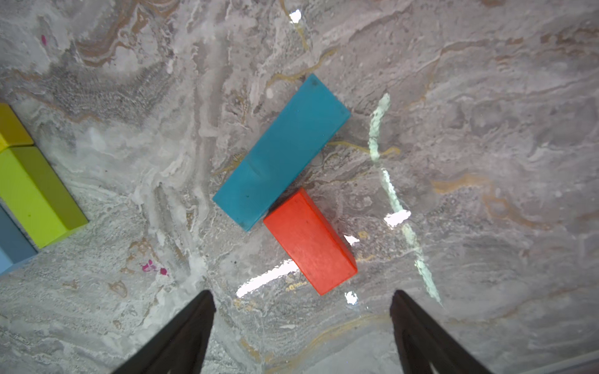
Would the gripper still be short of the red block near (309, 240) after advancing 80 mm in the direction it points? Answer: No
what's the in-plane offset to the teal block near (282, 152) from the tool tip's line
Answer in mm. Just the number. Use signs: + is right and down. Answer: (-11, -50)
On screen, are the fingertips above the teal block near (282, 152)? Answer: No
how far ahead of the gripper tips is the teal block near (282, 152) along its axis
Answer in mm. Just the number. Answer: 50
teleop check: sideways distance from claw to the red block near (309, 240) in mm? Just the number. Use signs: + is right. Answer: 5
